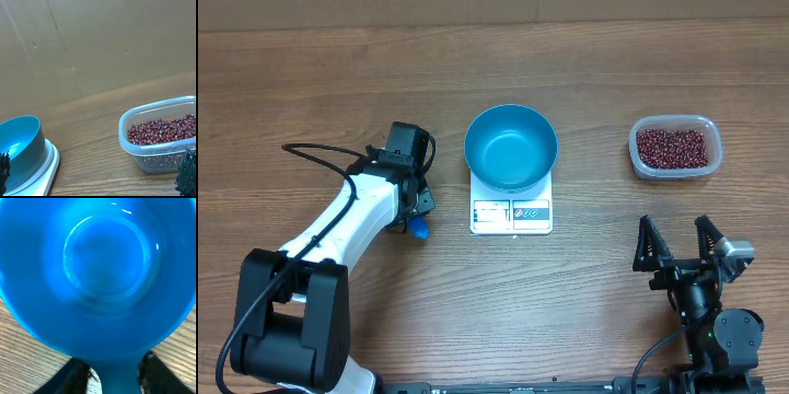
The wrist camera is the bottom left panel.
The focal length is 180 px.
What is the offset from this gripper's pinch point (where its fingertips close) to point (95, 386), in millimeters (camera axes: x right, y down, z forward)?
(-12, 34, 38)

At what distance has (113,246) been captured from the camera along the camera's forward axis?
0.10 m

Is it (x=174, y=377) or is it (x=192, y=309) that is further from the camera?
(x=192, y=309)

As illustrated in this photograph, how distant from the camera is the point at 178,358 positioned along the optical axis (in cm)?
12.0

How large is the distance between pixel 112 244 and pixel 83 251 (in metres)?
0.02

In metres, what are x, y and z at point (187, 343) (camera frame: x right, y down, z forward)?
(0.063, 0.033, 0.117)

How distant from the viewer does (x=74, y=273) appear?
4.21 inches

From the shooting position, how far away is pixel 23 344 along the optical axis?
13.9 centimetres

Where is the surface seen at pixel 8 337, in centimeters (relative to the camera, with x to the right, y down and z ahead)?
(-6.6, 3.1, 14.0)

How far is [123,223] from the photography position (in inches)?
4.09

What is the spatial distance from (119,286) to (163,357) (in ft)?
0.20

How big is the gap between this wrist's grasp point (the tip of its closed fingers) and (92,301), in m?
0.04

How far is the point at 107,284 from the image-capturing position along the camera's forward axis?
0.346 feet

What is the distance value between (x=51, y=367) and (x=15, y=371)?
30mm

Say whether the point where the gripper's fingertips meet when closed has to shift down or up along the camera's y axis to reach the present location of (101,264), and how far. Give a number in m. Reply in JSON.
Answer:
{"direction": "up", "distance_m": 0.053}

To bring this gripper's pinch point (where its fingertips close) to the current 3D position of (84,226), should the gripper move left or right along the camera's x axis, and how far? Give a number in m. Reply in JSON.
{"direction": "left", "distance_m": 0.018}

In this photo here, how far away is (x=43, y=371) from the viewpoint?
14.0cm

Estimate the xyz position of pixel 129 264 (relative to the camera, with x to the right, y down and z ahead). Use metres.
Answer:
(0.019, -0.019, 0.104)

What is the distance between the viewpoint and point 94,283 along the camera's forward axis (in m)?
0.11

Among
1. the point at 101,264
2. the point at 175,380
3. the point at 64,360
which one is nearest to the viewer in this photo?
the point at 175,380

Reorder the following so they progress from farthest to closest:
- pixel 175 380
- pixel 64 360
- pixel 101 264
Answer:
pixel 64 360 > pixel 101 264 > pixel 175 380

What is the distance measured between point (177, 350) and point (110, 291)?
0.07 metres

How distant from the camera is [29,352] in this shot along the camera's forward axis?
13.9 cm

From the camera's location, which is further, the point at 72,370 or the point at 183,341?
the point at 183,341

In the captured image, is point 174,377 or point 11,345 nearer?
point 174,377

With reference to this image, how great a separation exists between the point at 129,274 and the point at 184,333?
5.8 centimetres
